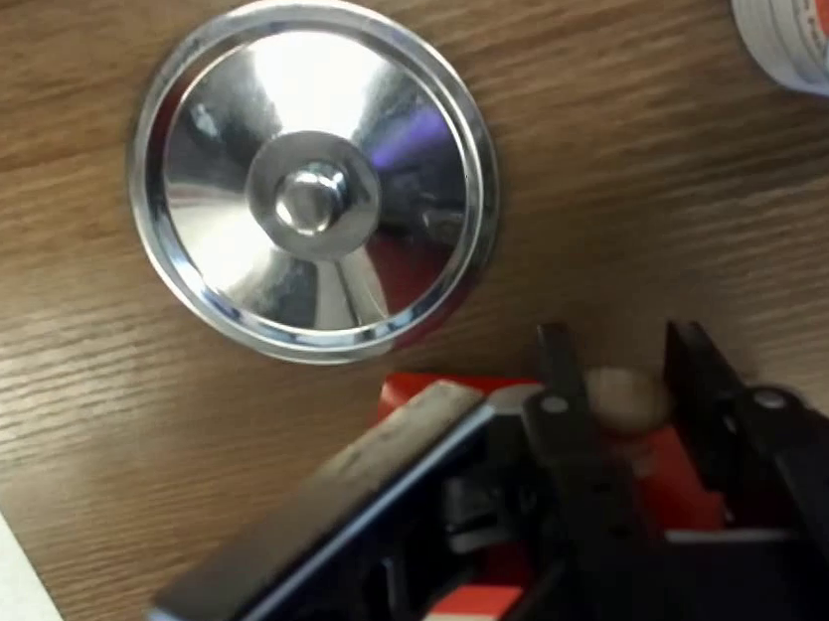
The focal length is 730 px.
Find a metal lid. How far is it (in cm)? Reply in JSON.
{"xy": [312, 160], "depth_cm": 20.2}
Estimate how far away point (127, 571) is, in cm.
24.9
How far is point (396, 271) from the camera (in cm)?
21.2
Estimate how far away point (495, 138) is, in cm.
20.2
